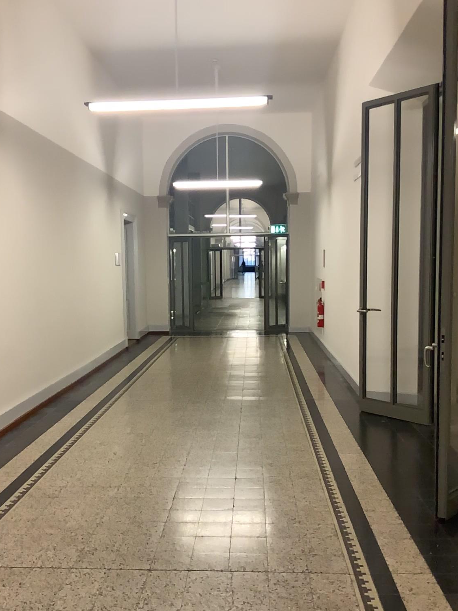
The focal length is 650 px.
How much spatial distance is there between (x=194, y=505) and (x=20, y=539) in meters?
1.07

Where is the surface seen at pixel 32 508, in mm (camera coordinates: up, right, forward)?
(-1263, -1221, 3981)

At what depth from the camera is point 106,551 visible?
3.41 m

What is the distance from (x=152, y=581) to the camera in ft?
10.1

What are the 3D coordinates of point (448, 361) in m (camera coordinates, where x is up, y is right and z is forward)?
(-0.33, 1.28, 3.84)

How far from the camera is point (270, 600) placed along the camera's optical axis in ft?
9.62

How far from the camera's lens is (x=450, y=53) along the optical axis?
4.08 m

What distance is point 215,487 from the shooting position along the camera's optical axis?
14.3 feet

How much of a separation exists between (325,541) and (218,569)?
2.17 ft

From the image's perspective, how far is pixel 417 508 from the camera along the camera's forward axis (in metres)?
4.01

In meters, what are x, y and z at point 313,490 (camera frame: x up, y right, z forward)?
(-1.23, 0.56, 4.32)

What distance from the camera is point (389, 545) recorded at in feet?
11.5

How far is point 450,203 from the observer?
3.84m

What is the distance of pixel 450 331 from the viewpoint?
3.83 metres
